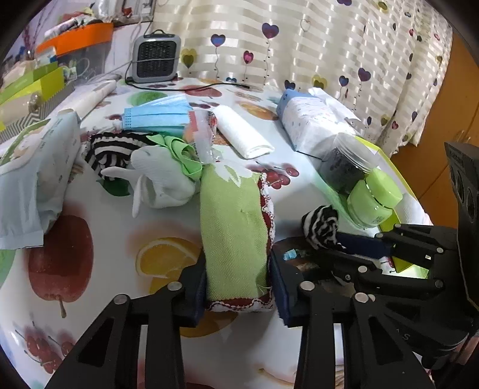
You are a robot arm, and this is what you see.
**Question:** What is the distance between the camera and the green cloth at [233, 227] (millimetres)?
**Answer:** Roughly 102 mm.

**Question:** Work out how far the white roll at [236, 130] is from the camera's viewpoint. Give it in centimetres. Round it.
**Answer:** 21 cm from the camera.

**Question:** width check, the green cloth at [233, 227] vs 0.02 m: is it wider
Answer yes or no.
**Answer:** Yes.

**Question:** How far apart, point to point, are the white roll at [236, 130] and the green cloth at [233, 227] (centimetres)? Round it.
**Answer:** The distance is about 15 cm.

